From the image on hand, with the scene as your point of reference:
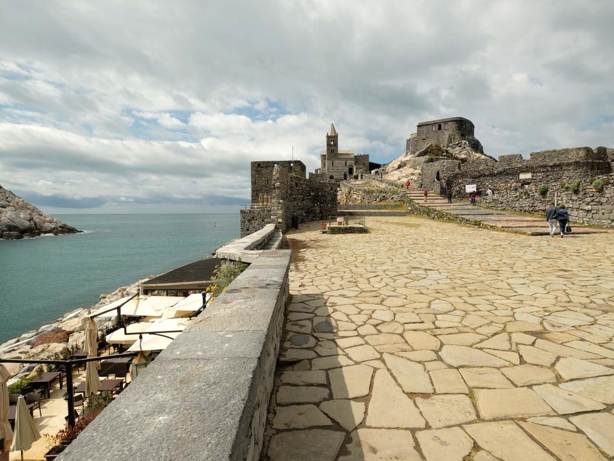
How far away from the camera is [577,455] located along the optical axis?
6.78 feet

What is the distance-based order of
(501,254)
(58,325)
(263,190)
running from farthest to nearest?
(263,190) > (58,325) > (501,254)

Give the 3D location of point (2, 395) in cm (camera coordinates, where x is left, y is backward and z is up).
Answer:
(482, -487, -262)

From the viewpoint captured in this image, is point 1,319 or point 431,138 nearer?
point 1,319

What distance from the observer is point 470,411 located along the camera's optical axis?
99.7 inches

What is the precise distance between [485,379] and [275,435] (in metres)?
2.05

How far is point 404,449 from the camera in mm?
2161

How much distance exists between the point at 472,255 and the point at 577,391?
22.8 ft

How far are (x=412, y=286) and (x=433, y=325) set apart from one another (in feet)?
5.93

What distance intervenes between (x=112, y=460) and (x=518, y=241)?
553 inches

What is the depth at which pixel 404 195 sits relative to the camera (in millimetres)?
29073

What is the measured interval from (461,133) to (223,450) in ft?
193

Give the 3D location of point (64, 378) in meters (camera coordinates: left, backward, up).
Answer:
(7.08, -9.00, -4.32)

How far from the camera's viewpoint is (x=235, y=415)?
135cm

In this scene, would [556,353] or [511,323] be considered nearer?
[556,353]

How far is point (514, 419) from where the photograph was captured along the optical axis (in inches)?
95.6

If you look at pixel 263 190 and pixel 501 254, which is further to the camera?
pixel 263 190

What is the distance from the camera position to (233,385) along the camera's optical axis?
5.29ft

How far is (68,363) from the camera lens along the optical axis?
162 inches

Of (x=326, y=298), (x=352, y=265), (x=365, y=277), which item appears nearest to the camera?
(x=326, y=298)

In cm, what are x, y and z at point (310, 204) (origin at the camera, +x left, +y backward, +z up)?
(-24, -2156, 178)

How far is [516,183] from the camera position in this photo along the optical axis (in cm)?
2242

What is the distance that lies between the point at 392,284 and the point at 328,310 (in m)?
1.91
